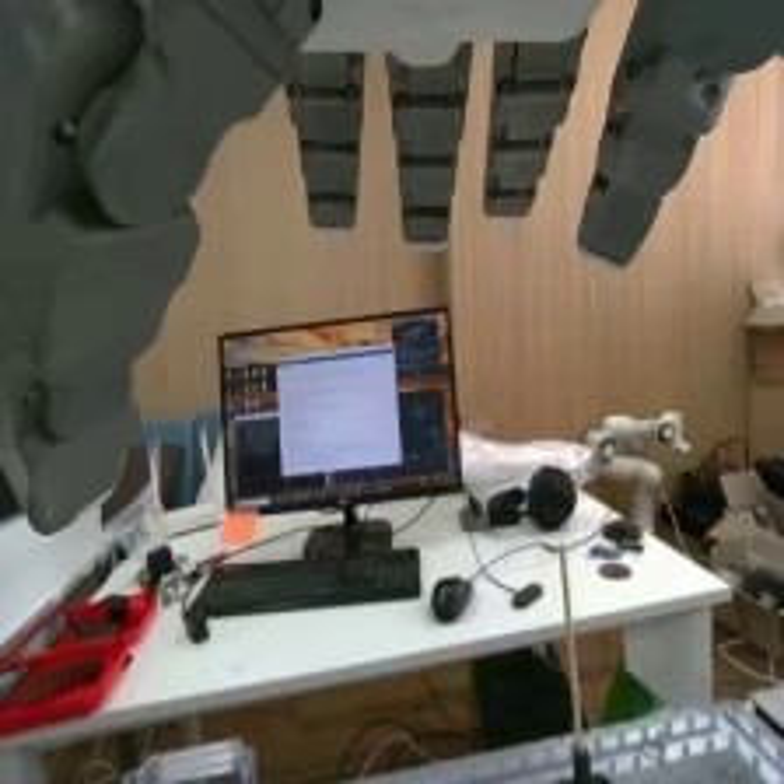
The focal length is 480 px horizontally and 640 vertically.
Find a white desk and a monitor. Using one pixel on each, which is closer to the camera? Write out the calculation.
White desk: at (376, 652), depth ≈ 73.7 cm
Monitor: at (344, 411), depth ≈ 107.8 cm
Depths: 73.7 < 107.8
Answer: white desk
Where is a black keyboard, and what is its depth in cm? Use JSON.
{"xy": [306, 586], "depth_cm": 92.1}
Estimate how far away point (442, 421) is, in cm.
107.2
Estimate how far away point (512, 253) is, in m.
2.553
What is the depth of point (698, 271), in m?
2.787
